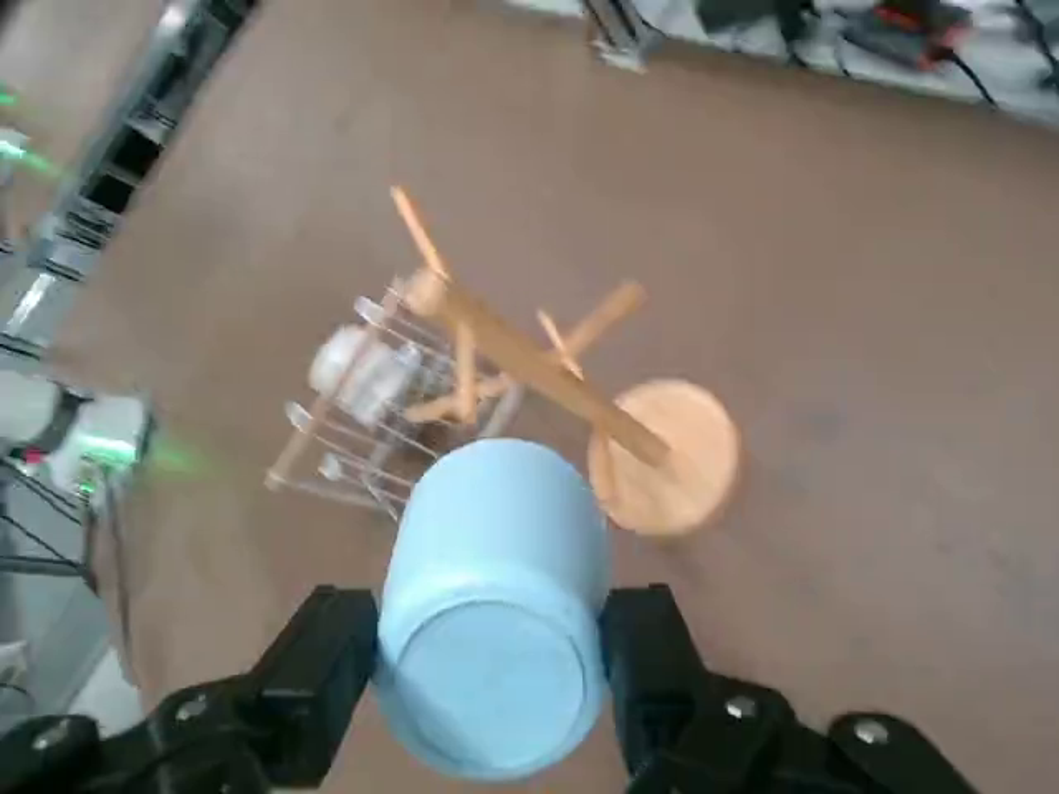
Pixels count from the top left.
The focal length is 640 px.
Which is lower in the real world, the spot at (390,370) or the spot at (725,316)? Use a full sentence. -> Of the spot at (390,370) and the spot at (725,316), the spot at (725,316) is lower.
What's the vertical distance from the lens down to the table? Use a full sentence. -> The camera is 56 centimetres above the table.
